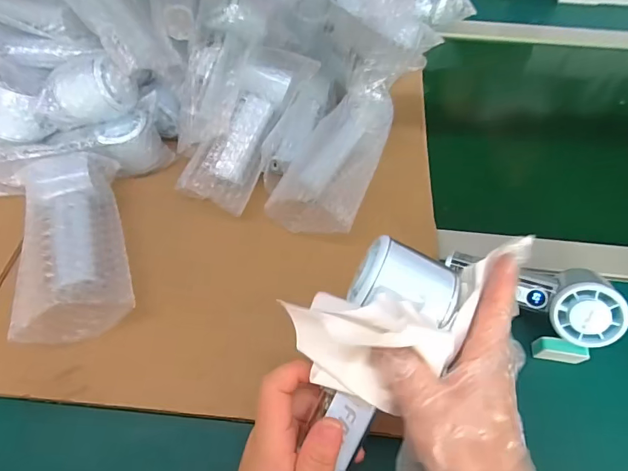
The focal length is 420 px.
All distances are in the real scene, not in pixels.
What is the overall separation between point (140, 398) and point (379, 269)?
0.250 m

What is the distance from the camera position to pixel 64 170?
428 mm

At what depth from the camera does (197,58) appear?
44.7cm

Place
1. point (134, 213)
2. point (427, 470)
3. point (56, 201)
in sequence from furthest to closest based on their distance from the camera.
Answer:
point (134, 213)
point (56, 201)
point (427, 470)

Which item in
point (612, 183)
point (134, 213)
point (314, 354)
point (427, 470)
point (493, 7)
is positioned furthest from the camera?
point (612, 183)

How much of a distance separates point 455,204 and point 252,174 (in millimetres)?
1215

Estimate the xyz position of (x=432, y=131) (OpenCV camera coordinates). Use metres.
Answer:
(0.427, -0.376, 1.501)

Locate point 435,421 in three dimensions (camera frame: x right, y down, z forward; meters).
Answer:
(0.067, 0.103, 0.232)

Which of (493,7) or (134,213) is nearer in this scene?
(134,213)

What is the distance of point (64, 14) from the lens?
0.456 meters

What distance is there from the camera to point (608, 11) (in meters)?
0.745

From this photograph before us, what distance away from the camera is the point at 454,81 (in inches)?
53.24

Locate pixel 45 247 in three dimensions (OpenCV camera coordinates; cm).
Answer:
(-23.7, 1.0, 37.2)

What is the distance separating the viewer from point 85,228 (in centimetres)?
41.6

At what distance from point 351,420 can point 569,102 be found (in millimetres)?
1144

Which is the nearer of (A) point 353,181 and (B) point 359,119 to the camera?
(A) point 353,181

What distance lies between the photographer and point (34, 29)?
432mm

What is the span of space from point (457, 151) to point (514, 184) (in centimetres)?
22.1

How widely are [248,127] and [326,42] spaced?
0.162 m

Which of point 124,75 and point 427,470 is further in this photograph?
point 124,75

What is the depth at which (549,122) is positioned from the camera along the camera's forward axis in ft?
3.839

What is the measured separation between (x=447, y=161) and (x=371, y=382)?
1355 millimetres

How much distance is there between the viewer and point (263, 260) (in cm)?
42.0
